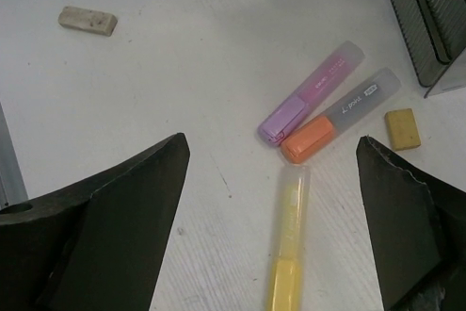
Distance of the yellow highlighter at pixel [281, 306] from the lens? 26.2 cm
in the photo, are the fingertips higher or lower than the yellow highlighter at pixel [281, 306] higher
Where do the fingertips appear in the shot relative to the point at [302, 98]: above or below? below
